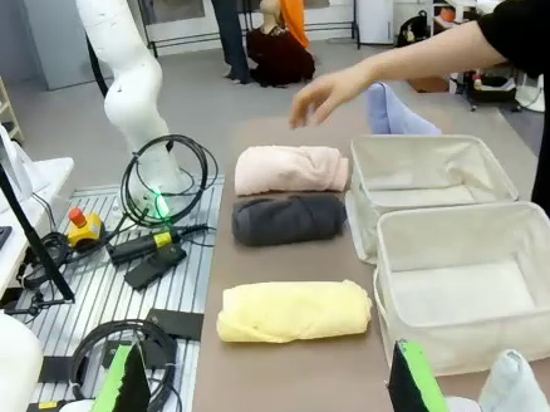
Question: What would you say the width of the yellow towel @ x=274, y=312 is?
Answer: 84 millimeters

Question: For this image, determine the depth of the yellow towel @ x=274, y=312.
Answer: 652 millimeters

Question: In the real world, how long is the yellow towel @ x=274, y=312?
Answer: 222 millimeters

